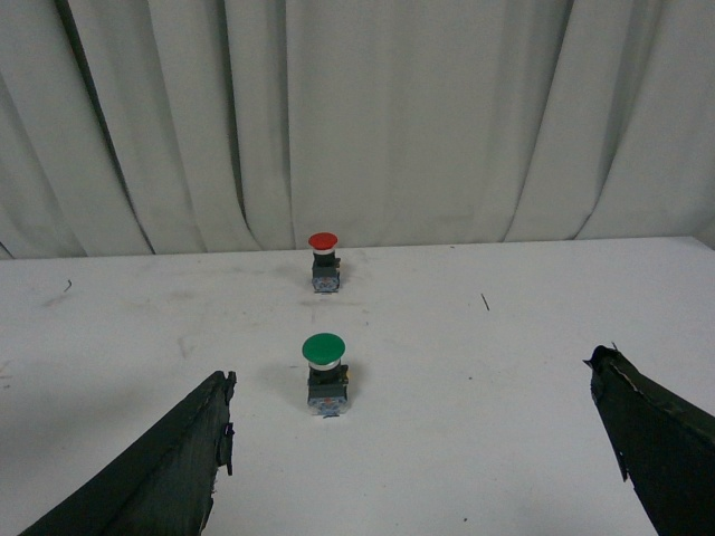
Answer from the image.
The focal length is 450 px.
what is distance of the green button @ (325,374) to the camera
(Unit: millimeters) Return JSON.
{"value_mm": 395}
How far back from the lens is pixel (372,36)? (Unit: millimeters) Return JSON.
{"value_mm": 521}
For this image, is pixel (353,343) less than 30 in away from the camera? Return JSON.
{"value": true}
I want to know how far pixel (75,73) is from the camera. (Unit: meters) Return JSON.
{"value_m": 0.545}
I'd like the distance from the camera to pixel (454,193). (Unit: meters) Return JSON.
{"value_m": 0.652}
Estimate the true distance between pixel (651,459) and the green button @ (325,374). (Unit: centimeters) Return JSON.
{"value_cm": 32.8}
